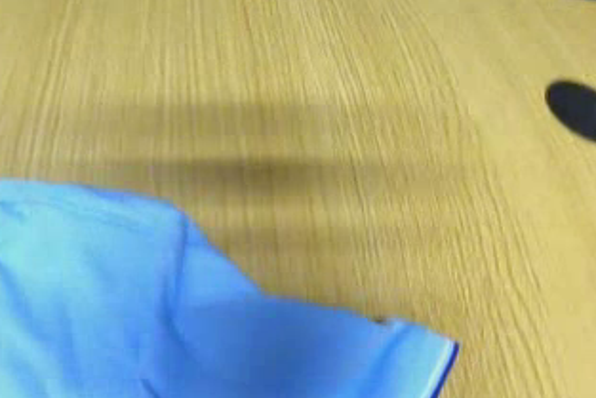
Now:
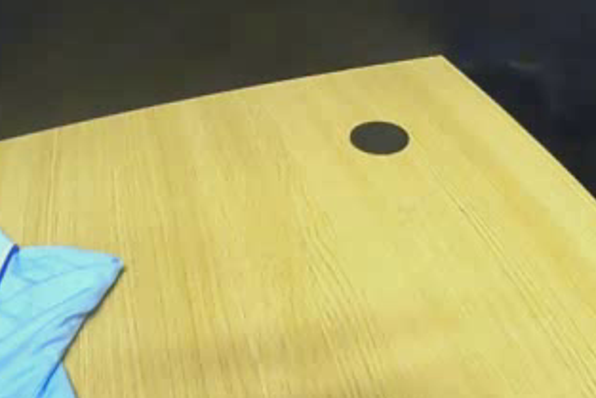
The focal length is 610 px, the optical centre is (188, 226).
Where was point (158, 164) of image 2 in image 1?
[246, 63]
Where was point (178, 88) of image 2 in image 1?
out of view
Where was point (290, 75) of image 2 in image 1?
out of view
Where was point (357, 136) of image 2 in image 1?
[555, 99]
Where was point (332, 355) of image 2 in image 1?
out of view
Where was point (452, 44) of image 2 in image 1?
out of view
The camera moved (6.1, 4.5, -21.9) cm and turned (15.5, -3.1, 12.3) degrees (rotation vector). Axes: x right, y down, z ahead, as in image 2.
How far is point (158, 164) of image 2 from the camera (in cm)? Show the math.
Match in image 1: (246, 63)
Lens distortion: too large to triangulate
Depth ≈ 54.2 cm
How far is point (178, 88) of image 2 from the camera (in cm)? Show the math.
Match in image 1: out of view, so can't triangulate
Depth ≈ 60.6 cm
